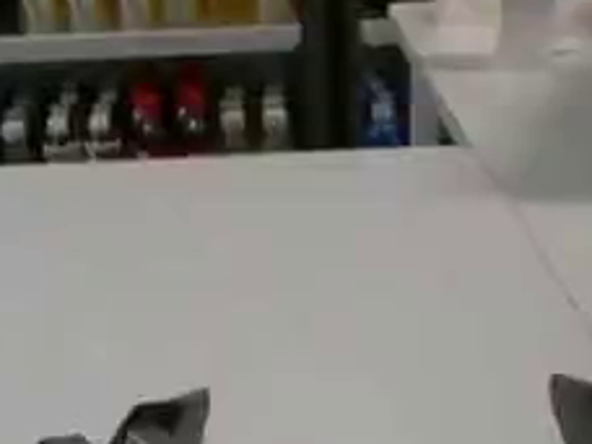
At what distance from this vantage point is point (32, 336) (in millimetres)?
474

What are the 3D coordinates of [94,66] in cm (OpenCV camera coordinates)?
(-35.8, -28.0, 155.3)

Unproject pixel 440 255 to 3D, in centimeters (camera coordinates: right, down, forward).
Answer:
(9.3, 2.1, 53.7)

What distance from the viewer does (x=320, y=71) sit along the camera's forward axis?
4.287 ft

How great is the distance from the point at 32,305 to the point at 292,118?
3.319 feet

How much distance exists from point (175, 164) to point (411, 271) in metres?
0.243

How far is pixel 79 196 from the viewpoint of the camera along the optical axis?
2.067ft

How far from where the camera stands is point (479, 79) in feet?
2.876

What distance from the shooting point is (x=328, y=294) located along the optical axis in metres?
0.500

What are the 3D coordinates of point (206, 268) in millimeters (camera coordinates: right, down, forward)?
(-54, 29, 531)

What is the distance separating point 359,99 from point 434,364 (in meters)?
0.928

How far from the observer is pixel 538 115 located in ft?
2.523

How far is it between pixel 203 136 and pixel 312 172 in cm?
78.4

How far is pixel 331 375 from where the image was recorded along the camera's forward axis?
1.410ft

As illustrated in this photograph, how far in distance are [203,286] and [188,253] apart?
4.7 centimetres

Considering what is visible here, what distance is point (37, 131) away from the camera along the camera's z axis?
1440mm

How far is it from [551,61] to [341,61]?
435 mm

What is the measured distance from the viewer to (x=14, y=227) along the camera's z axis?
59.2 centimetres
